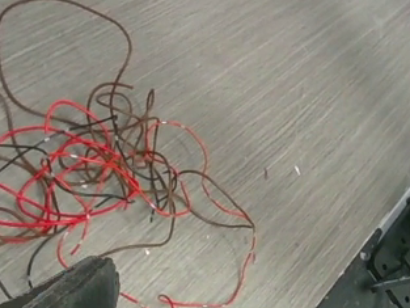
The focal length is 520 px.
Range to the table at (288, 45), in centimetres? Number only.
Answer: 48.9
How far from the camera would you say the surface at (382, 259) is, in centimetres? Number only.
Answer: 45.4
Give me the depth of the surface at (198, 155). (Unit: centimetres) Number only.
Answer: 40.2
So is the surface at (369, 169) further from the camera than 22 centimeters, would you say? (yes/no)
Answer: yes
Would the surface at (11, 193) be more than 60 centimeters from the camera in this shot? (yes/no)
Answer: no
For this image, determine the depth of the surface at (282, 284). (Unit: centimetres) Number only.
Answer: 40.2
